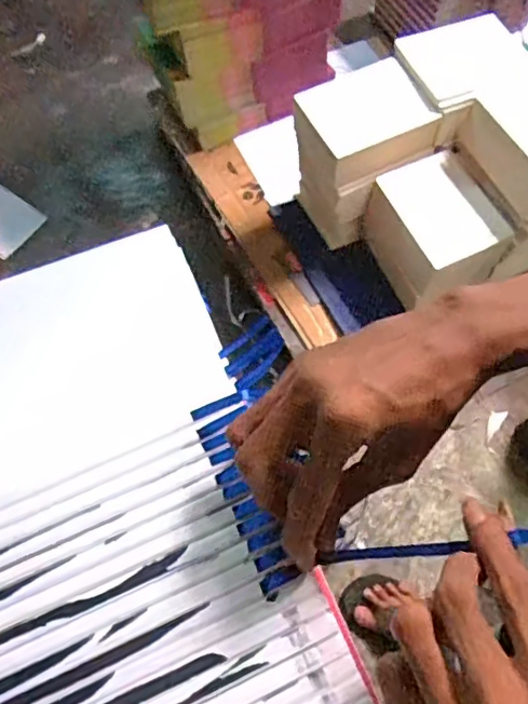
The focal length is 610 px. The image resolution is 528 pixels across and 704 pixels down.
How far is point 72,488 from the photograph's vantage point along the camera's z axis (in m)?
0.344

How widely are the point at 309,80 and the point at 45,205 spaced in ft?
2.458

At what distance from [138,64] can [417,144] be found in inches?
42.35

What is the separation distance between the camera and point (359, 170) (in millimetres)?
1128

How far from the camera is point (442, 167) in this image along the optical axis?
1.105 meters

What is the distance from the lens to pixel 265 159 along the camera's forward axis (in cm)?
139.2

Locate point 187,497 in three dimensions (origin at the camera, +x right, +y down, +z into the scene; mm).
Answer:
(-41, 77, 336)

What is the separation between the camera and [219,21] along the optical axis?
46.43 inches

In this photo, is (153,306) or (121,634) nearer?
(121,634)

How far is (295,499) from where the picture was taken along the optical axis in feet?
0.991

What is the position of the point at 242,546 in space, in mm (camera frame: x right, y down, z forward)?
(-11, 99, 323)

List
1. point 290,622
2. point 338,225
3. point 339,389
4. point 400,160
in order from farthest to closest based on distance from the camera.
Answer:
point 338,225 > point 400,160 > point 290,622 > point 339,389

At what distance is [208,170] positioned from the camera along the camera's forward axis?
1358 mm

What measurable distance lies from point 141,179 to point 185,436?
134.3 cm

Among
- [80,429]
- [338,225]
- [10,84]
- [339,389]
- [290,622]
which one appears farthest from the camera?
[10,84]

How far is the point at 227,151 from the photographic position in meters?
1.397

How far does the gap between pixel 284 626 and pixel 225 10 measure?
1191mm

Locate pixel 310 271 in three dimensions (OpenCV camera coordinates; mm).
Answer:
(98, -170, 1273)

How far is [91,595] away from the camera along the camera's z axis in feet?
1.043

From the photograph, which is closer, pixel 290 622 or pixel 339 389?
pixel 339 389

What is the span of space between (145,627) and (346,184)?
969mm

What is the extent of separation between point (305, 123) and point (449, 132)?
0.267 meters
